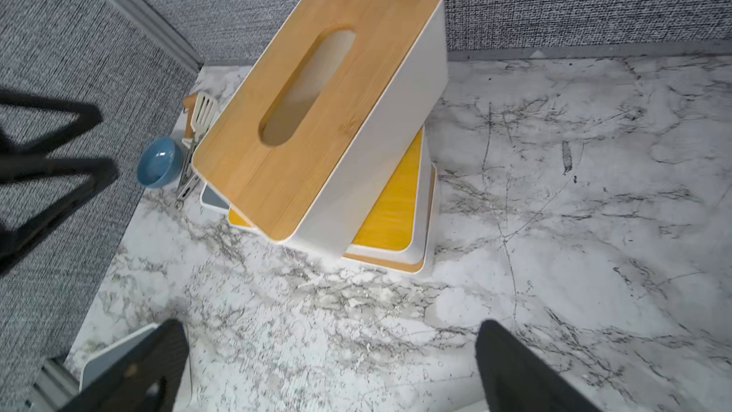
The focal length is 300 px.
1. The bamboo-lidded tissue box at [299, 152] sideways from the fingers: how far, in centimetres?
2.5 left
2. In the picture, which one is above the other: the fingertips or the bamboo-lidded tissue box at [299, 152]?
The bamboo-lidded tissue box at [299, 152]
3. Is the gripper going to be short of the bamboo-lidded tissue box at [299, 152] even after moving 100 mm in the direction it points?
Yes
